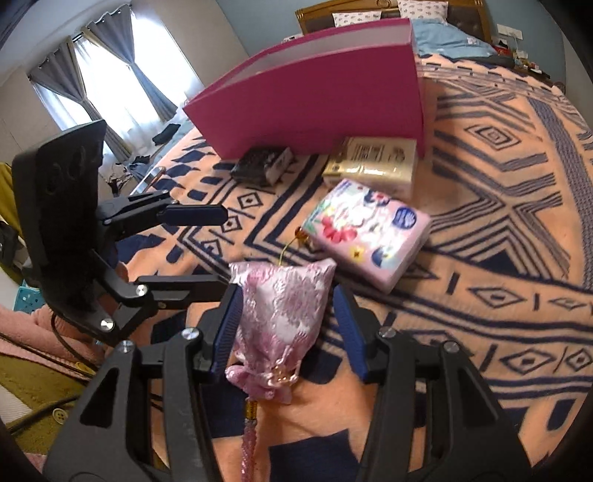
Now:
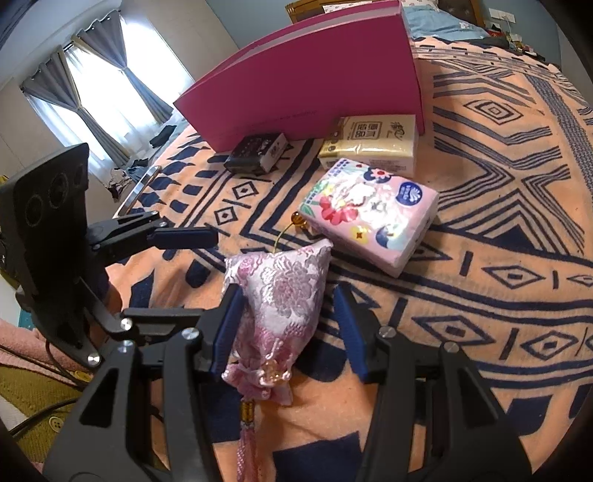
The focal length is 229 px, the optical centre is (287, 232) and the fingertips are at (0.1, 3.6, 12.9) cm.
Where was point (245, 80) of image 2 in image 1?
[255, 94]
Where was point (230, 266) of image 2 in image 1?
[237, 273]
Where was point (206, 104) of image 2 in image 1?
[216, 112]
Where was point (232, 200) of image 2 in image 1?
[237, 209]
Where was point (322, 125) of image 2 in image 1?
[327, 141]
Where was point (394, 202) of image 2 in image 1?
[390, 226]
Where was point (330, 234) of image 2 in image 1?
[330, 251]
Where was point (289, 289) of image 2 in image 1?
[298, 301]
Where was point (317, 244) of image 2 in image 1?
[322, 262]
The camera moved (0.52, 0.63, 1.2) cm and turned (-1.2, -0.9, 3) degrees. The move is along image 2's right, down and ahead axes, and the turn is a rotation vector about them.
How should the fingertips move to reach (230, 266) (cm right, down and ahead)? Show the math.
Match in image 1: (237, 273)
Lens distortion: small
Without the rotation = (237, 273) rotated by (1.2, 0.9, -3) degrees = (243, 270)
Disparity in x = 243 - 230 = 13 px
Pixels from centre = 243 - 287 = -44 px
Depth = (focal length * move right - pixels from centre * move ahead) / disparity = (229 * 0.52 - (-44) * 1.2) / 13 = (119.08 - (-52.8)) / 13 = 171.88 / 13 = 13.2 cm
Right of the camera = (x - centre x) * depth / focal length = (230 - 287) * 13.2 / 229 = -3.3 cm
Down from the camera = (y - centre y) * depth / focal length = (266 - 232) * 13.2 / 229 = 2.0 cm
Offset = (right, down, depth) - fingertips = (-3.3, 2.0, 13.2) - (0.1, 3.6, 12.9) = (-3.4, -1.6, 0.3) cm
Is that point where the fingertips would close? maybe
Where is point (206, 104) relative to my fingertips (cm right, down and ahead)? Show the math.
Match in image 1: (216, 112)
Lens distortion: too large to triangulate
Depth by eye ≈ 22.9 cm
Right of the camera ≈ -9.6 cm
Down from the camera ≈ -15.3 cm
Offset = (right, down, depth) - fingertips = (-9.6, -15.3, 22.9) - (0.1, 3.6, 12.9) = (-9.7, -18.9, 10.0) cm
Is that point where the fingertips would close? no
